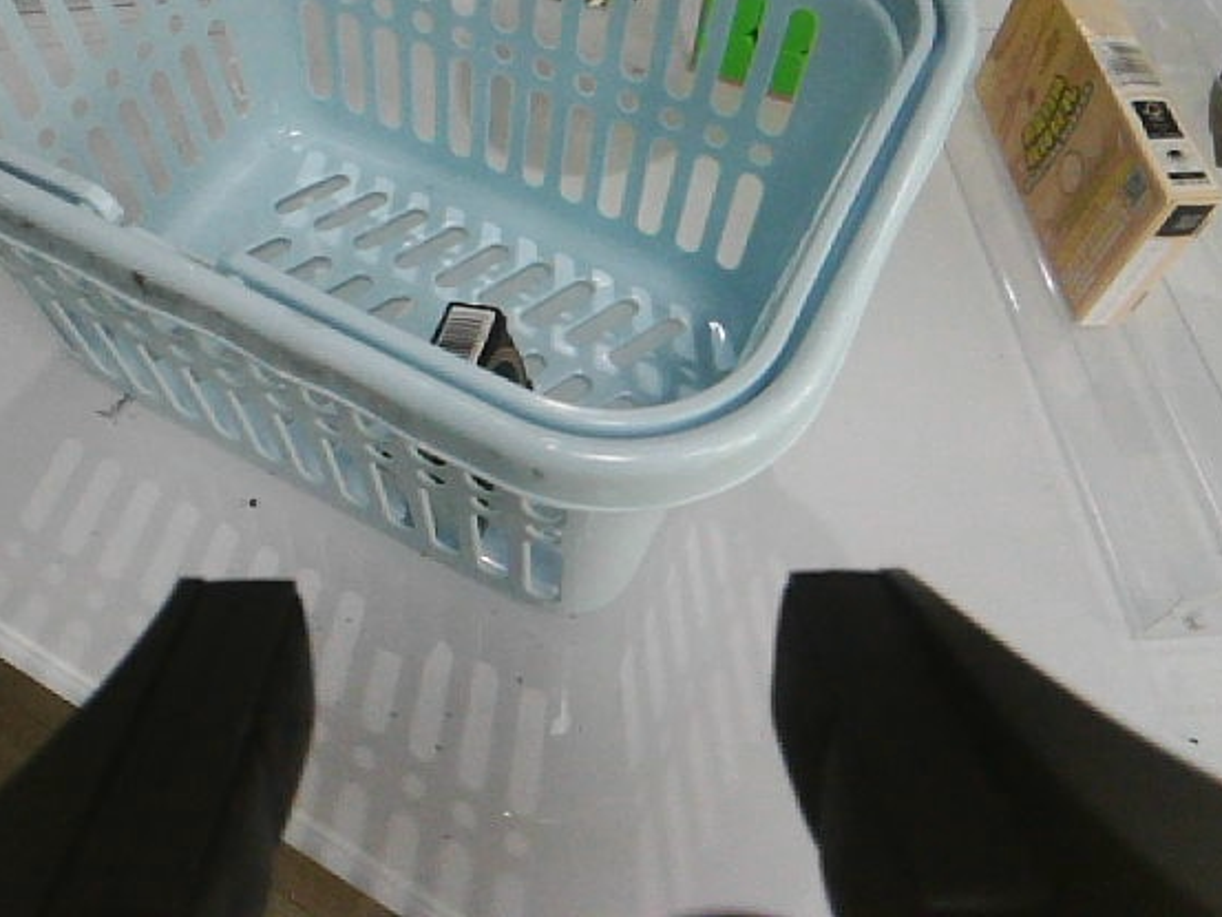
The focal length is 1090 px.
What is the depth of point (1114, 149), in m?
0.451
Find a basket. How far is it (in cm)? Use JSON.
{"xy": [264, 109], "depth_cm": 51.5}
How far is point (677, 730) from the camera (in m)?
0.390
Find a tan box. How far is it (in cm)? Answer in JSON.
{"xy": [1112, 177], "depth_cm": 45.3}
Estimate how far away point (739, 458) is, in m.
0.245
